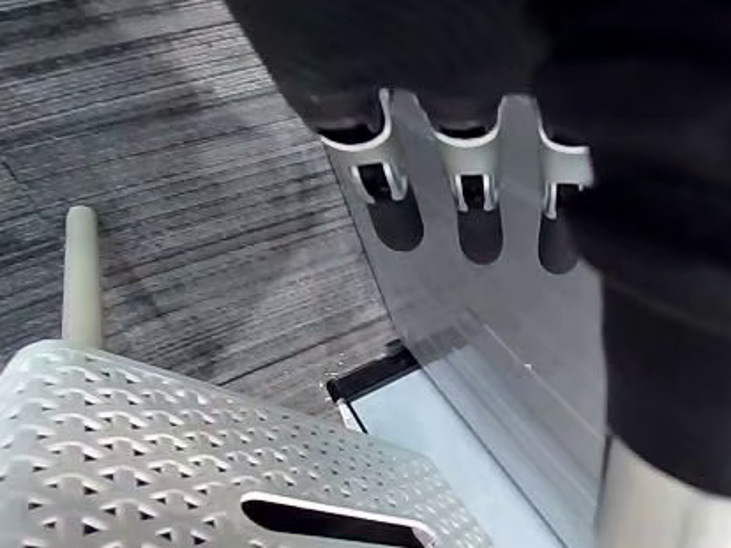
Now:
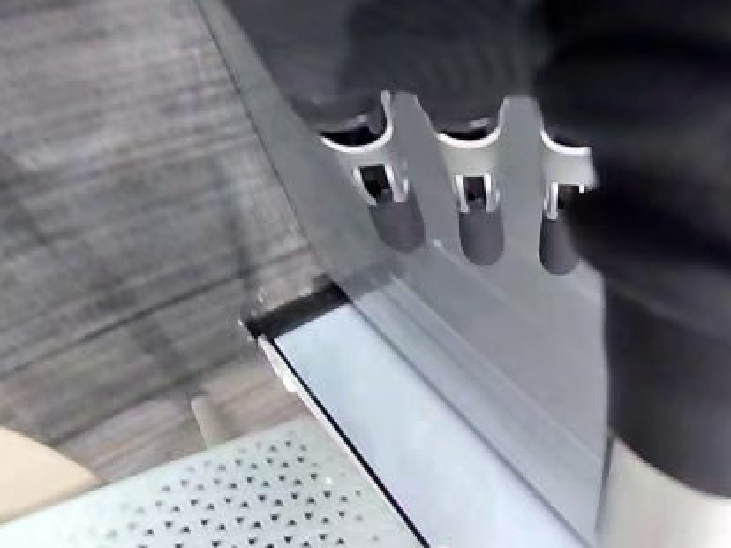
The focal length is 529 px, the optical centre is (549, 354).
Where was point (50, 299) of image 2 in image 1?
[159, 365]
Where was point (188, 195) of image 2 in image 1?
[286, 272]
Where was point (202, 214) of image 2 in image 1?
[297, 289]
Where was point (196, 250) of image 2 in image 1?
[289, 320]
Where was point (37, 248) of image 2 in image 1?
[153, 321]
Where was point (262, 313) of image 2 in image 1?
[340, 375]
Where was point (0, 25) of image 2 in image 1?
[137, 130]
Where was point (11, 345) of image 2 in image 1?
hidden
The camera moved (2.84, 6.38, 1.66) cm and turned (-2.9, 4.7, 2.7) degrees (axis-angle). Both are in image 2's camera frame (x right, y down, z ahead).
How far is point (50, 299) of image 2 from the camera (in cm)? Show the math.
Same point in image 1: (159, 365)
Lens distortion: small
Corrected for the turn = (159, 365) rotated by (2.9, -4.7, -2.7) degrees = (88, 359)
Disparity in y = 359 - 299 = 60 px
Pixels from centre = 359 - 354 = 5 px
Depth = (focal length * move down - pixels from centre * move ahead) / disparity = (529 * 6.38 - 5 * 1.66) / 60 = (3375.02 - 8.3) / 60 = 3366.72 / 60 = 56.1 cm
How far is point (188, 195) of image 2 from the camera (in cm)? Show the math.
Same point in image 1: (286, 272)
Lens distortion: small
Corrected for the turn = (286, 272) rotated by (2.9, -4.7, -2.7) degrees = (222, 254)
Disparity in y = 254 - 195 = 59 px
Pixels from centre = 254 - 354 = -100 px
Depth = (focal length * move down - pixels from centre * move ahead) / disparity = (529 * 6.38 - (-100) * 1.66) / 59 = (3375.02 - (-166)) / 59 = 3541.02 / 59 = 60.0 cm
